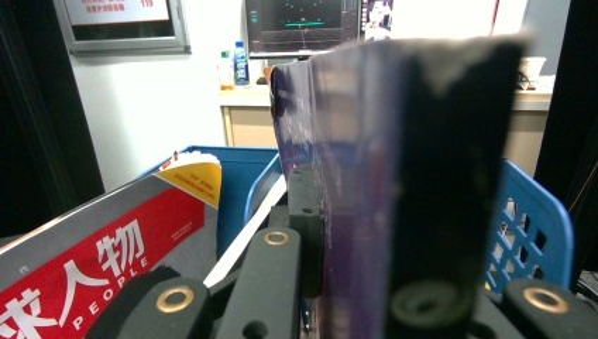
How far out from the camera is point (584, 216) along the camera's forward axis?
3.143 feet

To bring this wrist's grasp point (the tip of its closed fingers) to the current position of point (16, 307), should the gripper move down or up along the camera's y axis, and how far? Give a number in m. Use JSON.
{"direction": "down", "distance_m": 0.054}

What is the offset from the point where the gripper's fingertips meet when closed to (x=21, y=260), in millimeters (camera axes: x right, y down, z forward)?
(-131, 34, 22)

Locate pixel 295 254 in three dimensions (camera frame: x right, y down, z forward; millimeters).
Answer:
(-1, 19, 70)

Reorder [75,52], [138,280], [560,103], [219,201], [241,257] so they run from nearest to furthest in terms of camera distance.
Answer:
1. [241,257]
2. [138,280]
3. [219,201]
4. [560,103]
5. [75,52]

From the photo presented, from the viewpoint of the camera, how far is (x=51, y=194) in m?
1.38

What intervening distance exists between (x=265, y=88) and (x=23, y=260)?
1.41 meters

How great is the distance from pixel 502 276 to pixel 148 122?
1.58m

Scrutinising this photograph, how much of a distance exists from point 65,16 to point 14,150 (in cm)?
63.2

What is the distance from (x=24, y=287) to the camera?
136 mm

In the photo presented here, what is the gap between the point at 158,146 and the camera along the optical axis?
1.54m

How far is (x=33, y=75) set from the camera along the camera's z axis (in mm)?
1231

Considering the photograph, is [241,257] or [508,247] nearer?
[241,257]

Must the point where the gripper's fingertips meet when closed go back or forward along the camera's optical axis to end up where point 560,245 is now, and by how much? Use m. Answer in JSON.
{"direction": "forward", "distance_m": 0.040}

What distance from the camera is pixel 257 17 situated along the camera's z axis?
1.60 metres

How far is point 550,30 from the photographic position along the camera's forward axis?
1460 millimetres

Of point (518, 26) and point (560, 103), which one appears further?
point (518, 26)

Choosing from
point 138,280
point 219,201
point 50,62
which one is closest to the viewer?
point 138,280

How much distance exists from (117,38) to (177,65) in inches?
11.99

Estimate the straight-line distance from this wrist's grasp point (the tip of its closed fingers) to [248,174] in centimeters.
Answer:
15.9

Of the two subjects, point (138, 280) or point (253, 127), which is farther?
point (253, 127)

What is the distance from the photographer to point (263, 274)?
0.208 ft

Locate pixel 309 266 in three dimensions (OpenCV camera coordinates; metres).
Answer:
(0.003, 0.028, 0.088)

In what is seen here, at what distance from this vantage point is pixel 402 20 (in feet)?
4.83

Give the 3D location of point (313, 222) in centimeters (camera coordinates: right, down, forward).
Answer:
(0.4, 1.5, 8.6)

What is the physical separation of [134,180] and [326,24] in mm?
1565

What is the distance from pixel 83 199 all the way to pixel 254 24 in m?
1.22
